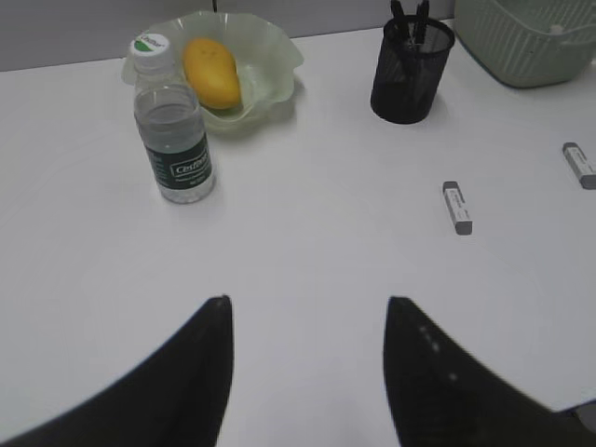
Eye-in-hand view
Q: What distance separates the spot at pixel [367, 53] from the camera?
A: About 26.3 inches
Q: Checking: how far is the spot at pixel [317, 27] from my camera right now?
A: About 27.0 inches
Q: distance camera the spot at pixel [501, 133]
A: About 22.3 inches
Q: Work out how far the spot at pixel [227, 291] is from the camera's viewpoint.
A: About 16.4 inches
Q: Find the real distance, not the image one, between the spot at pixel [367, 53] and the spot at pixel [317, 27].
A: About 3.4 inches
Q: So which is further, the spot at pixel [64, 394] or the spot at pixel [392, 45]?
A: The spot at pixel [392, 45]
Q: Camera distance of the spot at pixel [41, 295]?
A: About 16.1 inches
